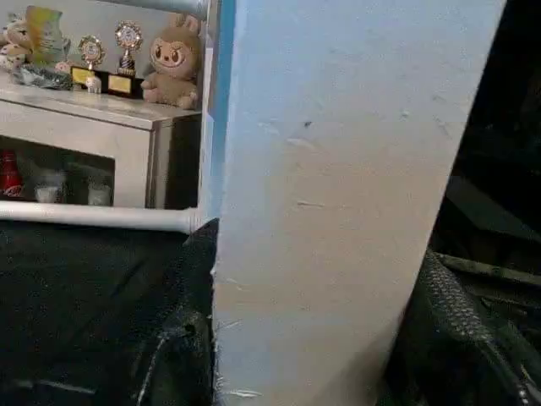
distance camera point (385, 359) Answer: Somewhere near 8.0 centimetres.
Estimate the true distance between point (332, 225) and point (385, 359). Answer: Approximately 3.9 centimetres.
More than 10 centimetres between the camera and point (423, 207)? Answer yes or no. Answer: No.
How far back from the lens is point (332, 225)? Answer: 6.5 centimetres from the camera.
